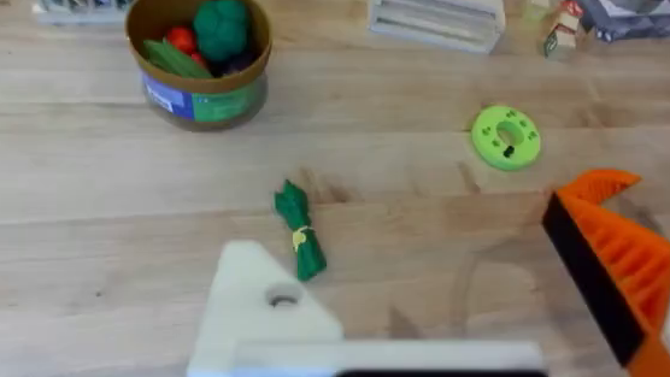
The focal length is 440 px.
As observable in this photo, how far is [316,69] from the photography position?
568 millimetres

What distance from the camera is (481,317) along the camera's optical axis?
0.460m

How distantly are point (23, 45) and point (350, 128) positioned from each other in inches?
15.16

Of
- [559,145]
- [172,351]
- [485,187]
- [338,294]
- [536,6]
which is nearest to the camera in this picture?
[172,351]

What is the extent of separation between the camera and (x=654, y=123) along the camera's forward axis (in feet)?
2.101

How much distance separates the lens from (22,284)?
396mm

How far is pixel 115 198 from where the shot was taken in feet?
1.463

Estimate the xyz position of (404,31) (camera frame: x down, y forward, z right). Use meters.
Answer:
(-0.221, 0.617, 0.098)

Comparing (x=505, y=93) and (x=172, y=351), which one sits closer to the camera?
(x=172, y=351)

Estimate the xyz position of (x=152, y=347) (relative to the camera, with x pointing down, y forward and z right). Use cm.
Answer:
(14.1, 39.2, -16.2)

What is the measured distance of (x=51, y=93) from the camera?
0.485 metres

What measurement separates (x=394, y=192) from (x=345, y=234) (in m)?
0.082

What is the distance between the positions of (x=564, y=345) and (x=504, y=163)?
21.5 centimetres

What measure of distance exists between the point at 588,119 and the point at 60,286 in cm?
67.3

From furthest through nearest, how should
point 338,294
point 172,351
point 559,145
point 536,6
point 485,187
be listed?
point 536,6, point 559,145, point 485,187, point 338,294, point 172,351

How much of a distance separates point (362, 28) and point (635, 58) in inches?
17.92

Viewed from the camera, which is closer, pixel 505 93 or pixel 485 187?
pixel 485 187

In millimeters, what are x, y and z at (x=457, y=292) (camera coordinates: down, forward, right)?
(111, 467, 131)

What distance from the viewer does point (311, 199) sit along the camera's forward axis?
485 mm

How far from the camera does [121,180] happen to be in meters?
0.456

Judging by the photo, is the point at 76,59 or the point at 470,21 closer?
the point at 76,59

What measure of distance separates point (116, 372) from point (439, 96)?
47.8 centimetres

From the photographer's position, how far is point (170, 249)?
433mm
